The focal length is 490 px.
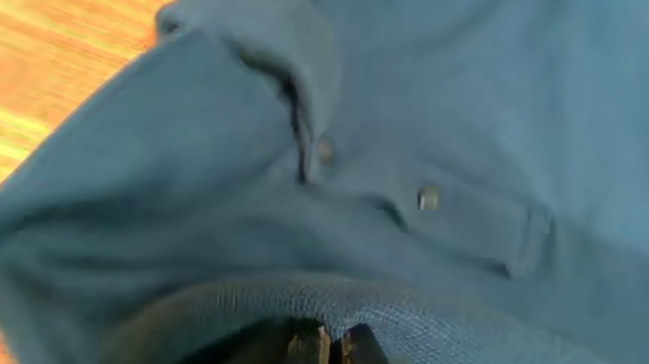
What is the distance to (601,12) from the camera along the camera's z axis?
26.8 cm

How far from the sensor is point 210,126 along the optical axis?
8.03 inches

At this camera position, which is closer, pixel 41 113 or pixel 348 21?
pixel 41 113

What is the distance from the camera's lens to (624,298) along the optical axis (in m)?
0.247

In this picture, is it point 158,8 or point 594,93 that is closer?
point 158,8

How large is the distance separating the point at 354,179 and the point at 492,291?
87 millimetres

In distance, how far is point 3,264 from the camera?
0.604 ft

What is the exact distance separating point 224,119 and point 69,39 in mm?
83

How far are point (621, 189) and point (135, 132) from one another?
0.241 meters

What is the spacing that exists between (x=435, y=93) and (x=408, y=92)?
0.047ft

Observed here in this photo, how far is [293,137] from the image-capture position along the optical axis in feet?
0.724

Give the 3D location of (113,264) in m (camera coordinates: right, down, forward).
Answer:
(-0.084, 0.033, 0.196)

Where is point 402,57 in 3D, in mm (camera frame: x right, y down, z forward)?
(39, -63, 243)

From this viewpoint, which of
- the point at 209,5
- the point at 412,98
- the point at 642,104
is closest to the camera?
the point at 209,5

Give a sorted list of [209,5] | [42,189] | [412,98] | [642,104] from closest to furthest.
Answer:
1. [42,189]
2. [209,5]
3. [412,98]
4. [642,104]

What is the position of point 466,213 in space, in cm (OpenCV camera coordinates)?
(6.9, 1.5, 23.5)

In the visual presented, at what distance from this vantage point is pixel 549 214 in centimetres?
24.3

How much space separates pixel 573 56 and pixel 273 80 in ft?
0.544

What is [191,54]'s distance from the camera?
20.3 centimetres

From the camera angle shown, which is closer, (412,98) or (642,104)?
(412,98)

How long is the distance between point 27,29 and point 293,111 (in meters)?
0.124

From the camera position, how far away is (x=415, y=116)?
0.239m

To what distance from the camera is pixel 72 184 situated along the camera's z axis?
185 millimetres
